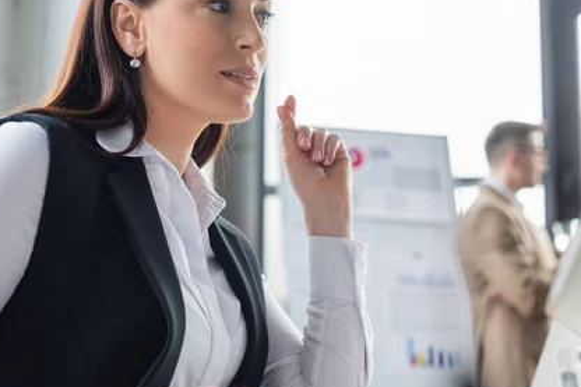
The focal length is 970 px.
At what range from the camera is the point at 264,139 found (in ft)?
15.3

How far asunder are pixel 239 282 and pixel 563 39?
3.58m

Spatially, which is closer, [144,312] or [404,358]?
[144,312]

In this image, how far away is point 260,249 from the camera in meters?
4.49

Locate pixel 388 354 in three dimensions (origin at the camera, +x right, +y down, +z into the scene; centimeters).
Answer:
(32, 52, 313)

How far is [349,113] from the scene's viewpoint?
450 centimetres

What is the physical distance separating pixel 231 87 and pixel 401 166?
1840 mm

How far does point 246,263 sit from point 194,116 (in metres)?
0.24

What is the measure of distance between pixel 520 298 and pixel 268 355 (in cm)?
219

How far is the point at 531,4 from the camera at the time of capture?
461cm

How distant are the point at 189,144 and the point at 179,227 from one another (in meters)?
0.17

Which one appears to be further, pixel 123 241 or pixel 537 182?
pixel 537 182

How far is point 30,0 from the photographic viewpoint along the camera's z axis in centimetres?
424

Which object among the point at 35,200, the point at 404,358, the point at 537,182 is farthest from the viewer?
the point at 537,182

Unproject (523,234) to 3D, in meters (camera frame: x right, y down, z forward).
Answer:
(0.90, 0.16, 3.75)

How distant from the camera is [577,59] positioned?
4608mm

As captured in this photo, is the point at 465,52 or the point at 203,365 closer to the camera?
the point at 203,365

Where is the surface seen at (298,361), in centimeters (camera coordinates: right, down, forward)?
(1, 26, 153)

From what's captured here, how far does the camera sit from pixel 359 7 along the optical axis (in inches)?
179

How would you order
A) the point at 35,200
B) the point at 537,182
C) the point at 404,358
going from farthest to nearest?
the point at 537,182 → the point at 404,358 → the point at 35,200

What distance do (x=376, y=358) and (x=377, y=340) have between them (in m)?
0.06

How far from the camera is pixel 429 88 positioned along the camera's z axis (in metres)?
4.39

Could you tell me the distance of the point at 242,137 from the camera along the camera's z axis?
15.2 feet
